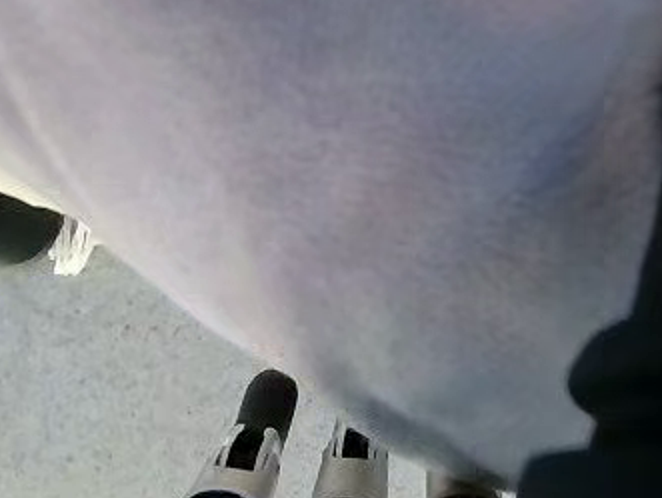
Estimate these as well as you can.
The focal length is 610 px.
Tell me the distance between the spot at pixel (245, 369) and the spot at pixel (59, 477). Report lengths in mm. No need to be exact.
128 mm

